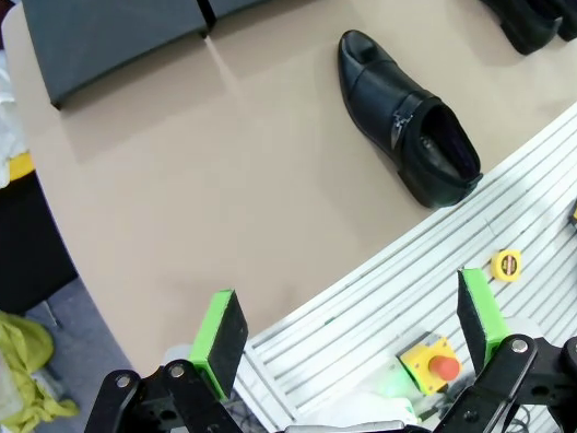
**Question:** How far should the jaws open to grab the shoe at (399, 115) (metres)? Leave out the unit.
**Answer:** 0.095

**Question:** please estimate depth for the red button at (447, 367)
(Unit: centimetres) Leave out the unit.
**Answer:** 53.4

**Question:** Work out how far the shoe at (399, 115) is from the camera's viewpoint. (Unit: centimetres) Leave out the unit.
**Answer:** 47.3

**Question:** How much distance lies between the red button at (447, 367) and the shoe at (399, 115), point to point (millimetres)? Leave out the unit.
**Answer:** 375

